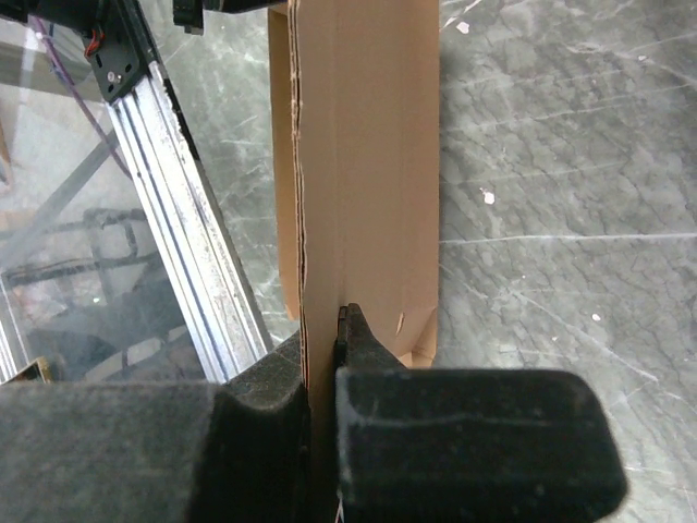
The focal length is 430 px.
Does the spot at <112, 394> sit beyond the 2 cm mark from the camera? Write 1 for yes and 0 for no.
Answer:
1
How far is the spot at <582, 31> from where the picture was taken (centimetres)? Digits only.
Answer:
24.5
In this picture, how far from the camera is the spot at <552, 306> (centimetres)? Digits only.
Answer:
26.9
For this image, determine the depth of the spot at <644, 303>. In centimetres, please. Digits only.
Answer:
24.5
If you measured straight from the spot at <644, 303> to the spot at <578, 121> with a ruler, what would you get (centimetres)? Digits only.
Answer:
11.3
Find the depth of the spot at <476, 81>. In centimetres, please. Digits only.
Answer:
27.7
